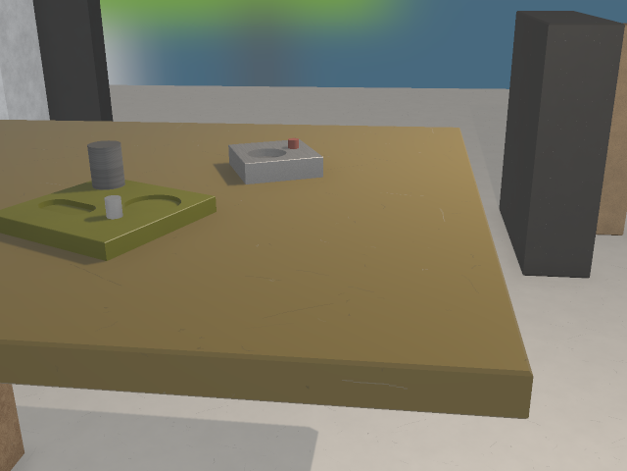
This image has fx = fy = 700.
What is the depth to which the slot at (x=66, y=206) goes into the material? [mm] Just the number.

5

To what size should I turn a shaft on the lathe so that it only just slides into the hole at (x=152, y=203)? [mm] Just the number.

48

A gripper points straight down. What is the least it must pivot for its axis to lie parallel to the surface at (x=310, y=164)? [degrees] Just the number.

0

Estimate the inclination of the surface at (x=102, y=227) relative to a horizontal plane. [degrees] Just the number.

0

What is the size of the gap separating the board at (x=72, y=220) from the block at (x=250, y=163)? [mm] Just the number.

81

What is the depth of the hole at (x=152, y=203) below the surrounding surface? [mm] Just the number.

4

